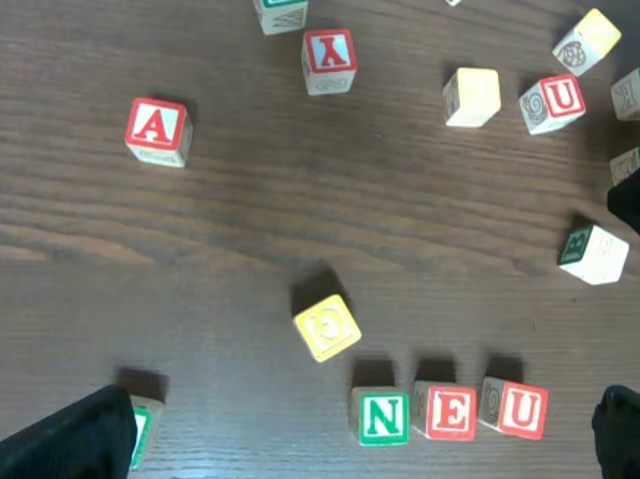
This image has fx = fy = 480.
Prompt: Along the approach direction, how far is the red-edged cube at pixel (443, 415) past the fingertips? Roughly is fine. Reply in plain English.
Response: For the fingertips to be even with the red-edged cube at pixel (443, 415), the arm must advance 139 mm.

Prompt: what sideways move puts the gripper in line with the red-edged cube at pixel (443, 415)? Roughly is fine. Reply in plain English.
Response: Measured sideways from the fingers, the position of the red-edged cube at pixel (443, 415) is 49 mm to the right.

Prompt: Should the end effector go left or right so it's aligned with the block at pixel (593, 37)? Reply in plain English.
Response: In the photo, the block at pixel (593, 37) is found to the right of the gripper.

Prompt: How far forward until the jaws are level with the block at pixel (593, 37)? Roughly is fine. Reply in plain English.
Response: Moving straight along its axis, the tool tip reaches the level of the block at pixel (593, 37) after 311 mm.

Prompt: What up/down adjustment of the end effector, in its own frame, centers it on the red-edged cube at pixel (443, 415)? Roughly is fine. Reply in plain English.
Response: The up/down offset of the red-edged cube at pixel (443, 415) from the tool axis, in gripper coordinates, is 144 mm down.

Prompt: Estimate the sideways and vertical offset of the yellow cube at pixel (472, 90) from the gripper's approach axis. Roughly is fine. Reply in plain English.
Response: The alignment correction needed for the yellow cube at pixel (472, 90) in the tool frame is 75 mm to the right and 25 mm up.

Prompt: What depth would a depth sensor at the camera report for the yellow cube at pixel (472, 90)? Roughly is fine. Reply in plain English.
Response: The yellow cube at pixel (472, 90) sits 321 mm from the camera.

